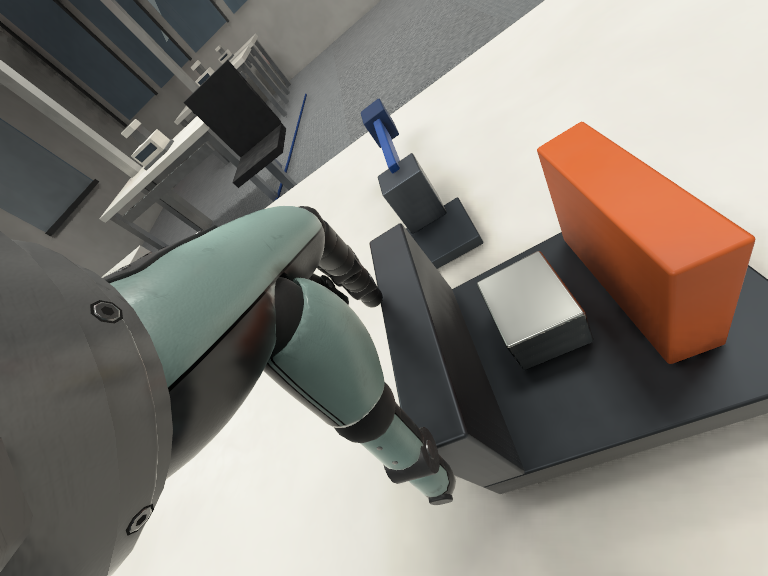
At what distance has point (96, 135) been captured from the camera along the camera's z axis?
2.98 m

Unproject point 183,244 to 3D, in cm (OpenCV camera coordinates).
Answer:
(-5.0, -1.1, 8.5)

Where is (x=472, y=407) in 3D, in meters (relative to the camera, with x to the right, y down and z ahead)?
(0.045, 0.061, 0.173)

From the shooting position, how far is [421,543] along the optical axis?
0.25 metres

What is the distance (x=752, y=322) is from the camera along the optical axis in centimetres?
18.8

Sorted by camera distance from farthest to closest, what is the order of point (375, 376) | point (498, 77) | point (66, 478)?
point (498, 77), point (375, 376), point (66, 478)

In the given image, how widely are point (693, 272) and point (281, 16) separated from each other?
670.8 cm

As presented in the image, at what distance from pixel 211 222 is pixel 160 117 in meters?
3.66

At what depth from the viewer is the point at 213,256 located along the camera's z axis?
0.252 feet

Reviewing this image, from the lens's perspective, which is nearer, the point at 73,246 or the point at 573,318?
the point at 573,318

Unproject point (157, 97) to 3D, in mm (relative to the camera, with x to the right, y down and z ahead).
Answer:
(-3775, -3175, 5660)

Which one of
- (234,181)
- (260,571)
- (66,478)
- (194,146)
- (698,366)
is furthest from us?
(194,146)

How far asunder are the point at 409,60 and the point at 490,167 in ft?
10.71

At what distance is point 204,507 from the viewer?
1.275 ft

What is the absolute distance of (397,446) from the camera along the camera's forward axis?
116 millimetres

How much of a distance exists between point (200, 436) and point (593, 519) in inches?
9.55

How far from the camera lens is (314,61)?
548.3 centimetres

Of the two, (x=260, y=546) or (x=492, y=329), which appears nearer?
(x=492, y=329)

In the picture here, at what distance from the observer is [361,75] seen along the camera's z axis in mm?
3644

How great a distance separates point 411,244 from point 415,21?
14.469 feet

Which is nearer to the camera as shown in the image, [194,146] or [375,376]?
[375,376]

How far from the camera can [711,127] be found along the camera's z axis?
0.30 m

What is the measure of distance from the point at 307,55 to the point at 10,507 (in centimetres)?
682.6
